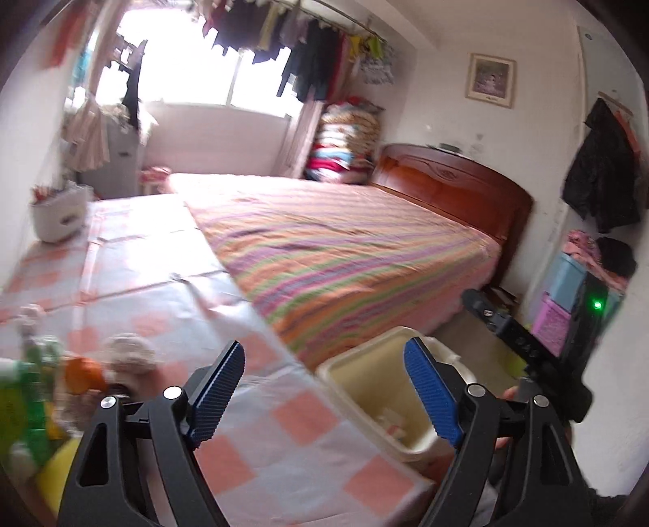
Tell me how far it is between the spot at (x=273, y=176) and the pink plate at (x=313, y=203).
I'd need a view that shows the pink plate, and this one doesn't.
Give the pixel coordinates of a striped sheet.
(x=345, y=251)
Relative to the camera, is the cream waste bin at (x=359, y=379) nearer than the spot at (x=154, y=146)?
yes
